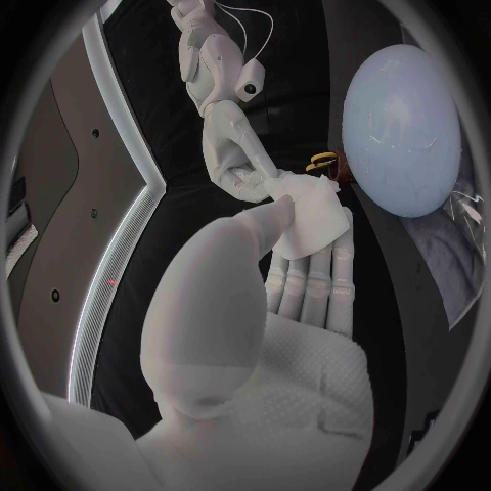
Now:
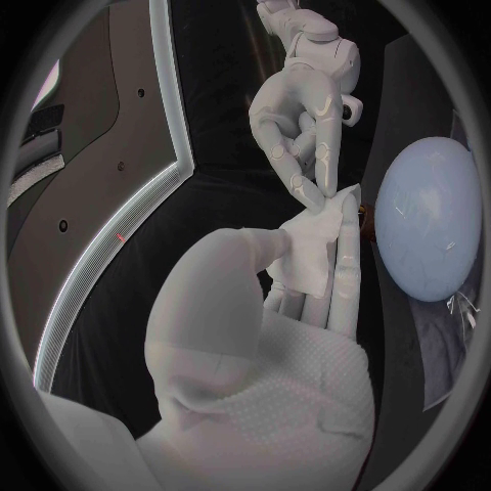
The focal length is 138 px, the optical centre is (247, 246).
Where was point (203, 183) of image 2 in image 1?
[178, 196]
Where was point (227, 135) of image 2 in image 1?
[189, 140]
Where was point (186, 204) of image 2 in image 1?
[166, 222]
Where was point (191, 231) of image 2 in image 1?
[177, 247]
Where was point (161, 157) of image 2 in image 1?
[130, 187]
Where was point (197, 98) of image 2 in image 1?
[152, 116]
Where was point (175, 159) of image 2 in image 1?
[144, 183]
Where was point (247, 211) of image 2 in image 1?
[225, 205]
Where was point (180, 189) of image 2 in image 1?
[157, 211]
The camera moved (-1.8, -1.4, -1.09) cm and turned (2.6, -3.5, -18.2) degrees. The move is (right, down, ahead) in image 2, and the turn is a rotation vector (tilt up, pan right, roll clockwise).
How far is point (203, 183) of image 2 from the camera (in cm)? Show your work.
Match in image 1: (178, 196)
Lens distortion: too large to triangulate
Estimated depth ≈ 128.3 cm
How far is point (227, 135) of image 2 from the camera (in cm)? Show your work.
Match in image 1: (189, 140)
Lens distortion: too large to triangulate
Estimated depth ≈ 111.6 cm
